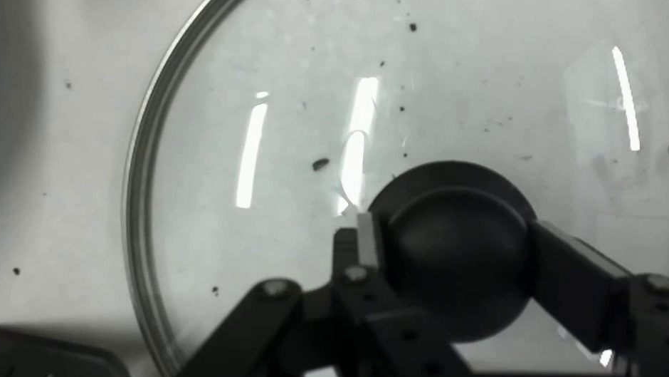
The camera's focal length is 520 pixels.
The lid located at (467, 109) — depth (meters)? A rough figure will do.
0.21 meters

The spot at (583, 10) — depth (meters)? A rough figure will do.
0.20 meters

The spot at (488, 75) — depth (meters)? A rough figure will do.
0.21 meters

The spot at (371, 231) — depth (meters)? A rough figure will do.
0.15 meters

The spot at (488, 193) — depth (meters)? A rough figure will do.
0.16 meters

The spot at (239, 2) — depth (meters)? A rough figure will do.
0.22 meters

